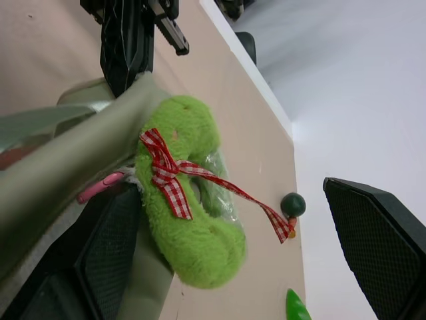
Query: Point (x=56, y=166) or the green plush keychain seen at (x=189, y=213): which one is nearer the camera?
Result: Looks like point (x=56, y=166).
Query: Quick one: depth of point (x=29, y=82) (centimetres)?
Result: That's 22.7 cm.
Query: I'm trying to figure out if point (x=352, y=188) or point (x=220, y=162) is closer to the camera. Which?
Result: Point (x=352, y=188), it seems.
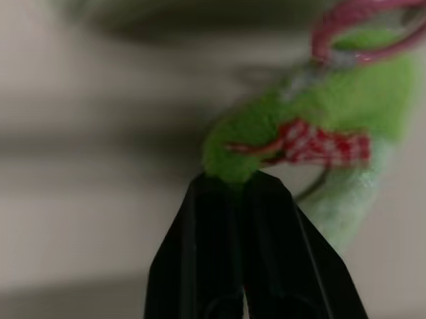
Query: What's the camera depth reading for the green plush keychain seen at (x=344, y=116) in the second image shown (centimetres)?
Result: The depth is 8.9 cm.
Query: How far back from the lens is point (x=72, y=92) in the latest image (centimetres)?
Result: Roughly 9.4 cm from the viewpoint.
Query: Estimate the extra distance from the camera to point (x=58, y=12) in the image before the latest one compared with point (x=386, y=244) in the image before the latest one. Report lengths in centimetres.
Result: Point (x=58, y=12) in the image before the latest one is 20.5 cm farther back.
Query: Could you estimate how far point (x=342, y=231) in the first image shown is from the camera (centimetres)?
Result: Roughly 9.1 cm.
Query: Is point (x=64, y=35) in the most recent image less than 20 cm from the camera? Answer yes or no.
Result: Yes
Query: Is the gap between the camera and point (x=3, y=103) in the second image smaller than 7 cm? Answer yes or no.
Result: No
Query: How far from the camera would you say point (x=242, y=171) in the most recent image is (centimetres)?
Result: The depth is 8.3 cm.
